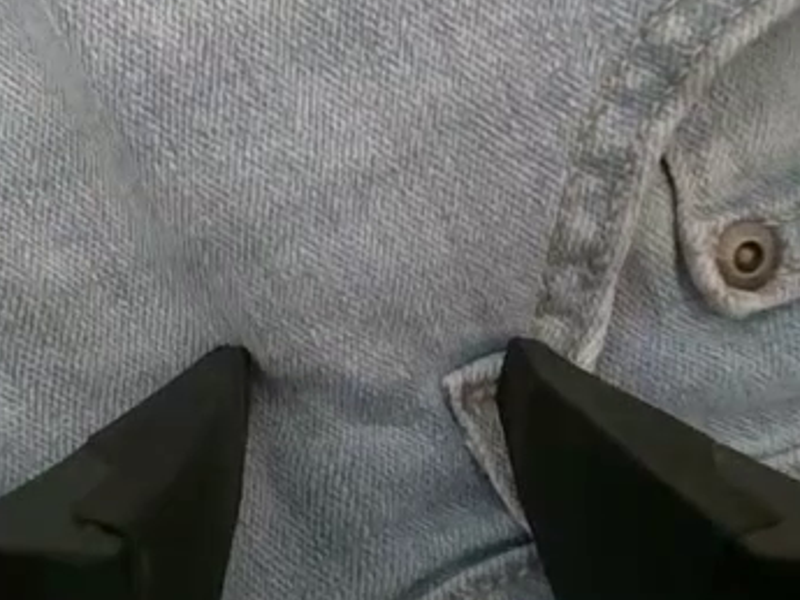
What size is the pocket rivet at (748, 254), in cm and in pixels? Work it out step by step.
Real span ≈ 1.0 cm
Opposite edges: (748, 221), (748, 288)
Span in the image = 288 - 221 = 67 px
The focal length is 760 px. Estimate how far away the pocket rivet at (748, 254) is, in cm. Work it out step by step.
Depth = focal length · real span / span in the image = 760 · 1.0 / 67 = 11.3 cm
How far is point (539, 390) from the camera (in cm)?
9.2
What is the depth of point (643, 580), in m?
0.071
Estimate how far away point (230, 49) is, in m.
0.099
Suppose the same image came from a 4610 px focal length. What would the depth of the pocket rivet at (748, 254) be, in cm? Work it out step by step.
Depth = focal length · real span / span in the image = 4610 · 1.0 / 67 = 68.8 cm
